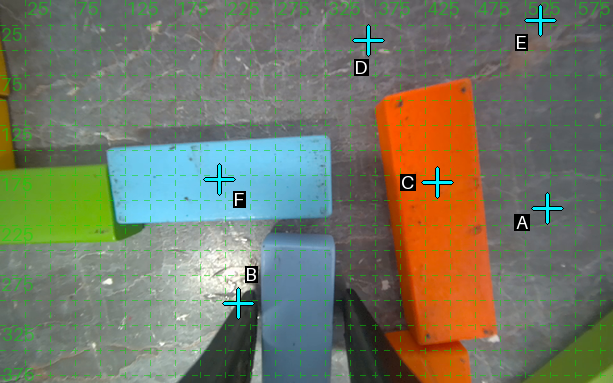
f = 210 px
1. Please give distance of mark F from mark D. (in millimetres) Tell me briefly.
Looks like 79 millimetres.
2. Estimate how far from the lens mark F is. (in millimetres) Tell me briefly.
Maybe 84 millimetres.
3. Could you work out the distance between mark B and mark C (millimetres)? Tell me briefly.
Just about 88 millimetres.
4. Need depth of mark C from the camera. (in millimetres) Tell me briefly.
It's 77 millimetres away.
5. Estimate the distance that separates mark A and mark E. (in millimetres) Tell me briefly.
Straight line: 69 millimetres.
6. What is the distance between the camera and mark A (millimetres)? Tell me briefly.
I'd estimate 89 millimetres.
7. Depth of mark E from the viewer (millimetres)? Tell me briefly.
The depth is 82 millimetres.
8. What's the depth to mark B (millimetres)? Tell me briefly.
Its depth is about 87 millimetres.
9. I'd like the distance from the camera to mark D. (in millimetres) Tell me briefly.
Somewhere near 87 millimetres.
